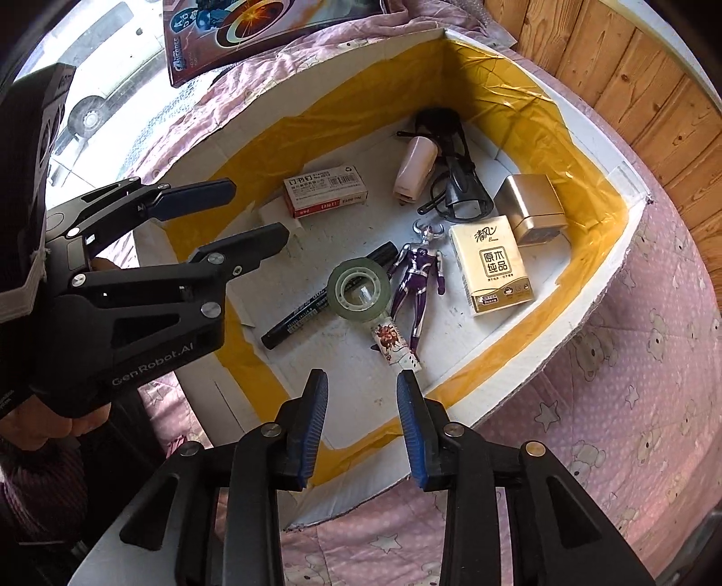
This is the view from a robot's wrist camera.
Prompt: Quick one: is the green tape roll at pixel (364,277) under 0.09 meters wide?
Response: yes

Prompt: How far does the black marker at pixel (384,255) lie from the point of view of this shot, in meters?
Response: 0.22 meters

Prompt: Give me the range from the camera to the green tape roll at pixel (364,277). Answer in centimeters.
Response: 20 centimeters

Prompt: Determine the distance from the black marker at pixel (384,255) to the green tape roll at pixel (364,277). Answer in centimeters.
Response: 3 centimeters

